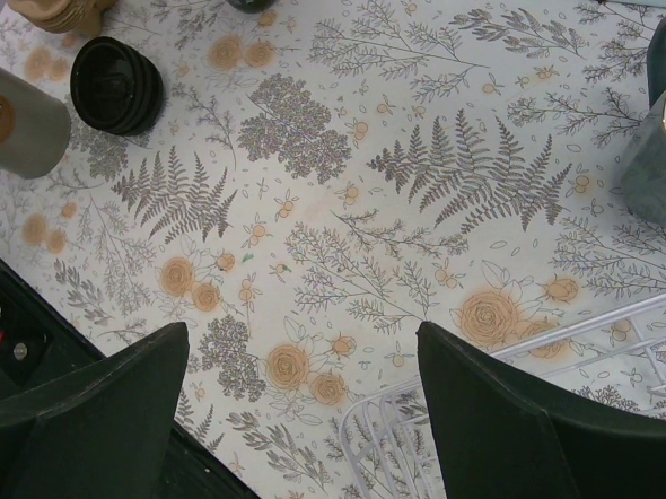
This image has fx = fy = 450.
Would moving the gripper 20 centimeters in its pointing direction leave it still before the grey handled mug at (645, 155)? no
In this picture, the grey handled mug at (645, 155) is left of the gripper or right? right
